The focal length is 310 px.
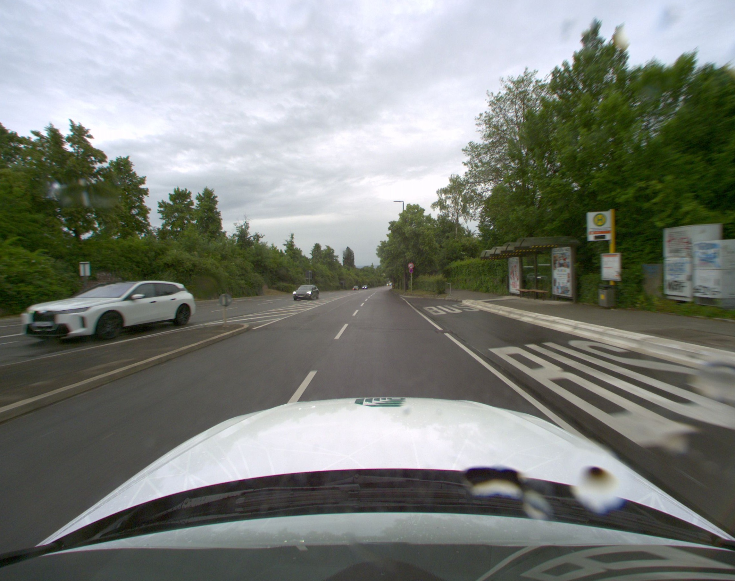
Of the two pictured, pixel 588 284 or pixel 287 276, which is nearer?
pixel 588 284

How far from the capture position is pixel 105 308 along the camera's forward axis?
29.3 feet

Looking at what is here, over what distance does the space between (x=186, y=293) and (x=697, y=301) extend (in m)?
16.4

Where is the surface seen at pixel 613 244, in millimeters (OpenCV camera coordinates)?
(8803, -1623, 10799)

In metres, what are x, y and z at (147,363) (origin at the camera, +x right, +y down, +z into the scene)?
(-4.03, 1.32, 5.88)

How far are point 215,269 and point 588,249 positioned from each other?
3230 centimetres

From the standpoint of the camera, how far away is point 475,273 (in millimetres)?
25500

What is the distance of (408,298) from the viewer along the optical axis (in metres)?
28.6

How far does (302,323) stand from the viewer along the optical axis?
1191 cm

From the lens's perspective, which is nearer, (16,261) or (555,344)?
(555,344)

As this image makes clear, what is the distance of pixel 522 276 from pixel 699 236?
867 cm

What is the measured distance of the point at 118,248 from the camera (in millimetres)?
24214

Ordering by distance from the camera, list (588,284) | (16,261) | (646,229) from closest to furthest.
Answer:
(646,229) → (588,284) → (16,261)

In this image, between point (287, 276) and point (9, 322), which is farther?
point (287, 276)

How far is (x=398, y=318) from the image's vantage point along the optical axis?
13.0 m

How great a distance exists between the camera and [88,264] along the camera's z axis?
61.5ft

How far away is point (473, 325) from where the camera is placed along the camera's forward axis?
9869 mm

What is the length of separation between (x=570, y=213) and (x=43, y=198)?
31.0 m

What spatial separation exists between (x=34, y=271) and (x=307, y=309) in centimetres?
1413

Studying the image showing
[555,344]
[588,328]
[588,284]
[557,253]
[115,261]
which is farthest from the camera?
[115,261]

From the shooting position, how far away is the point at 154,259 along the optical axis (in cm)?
2855

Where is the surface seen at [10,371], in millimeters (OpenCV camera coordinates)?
(-5600, 1250, 5093)

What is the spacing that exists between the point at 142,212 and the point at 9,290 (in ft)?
96.2
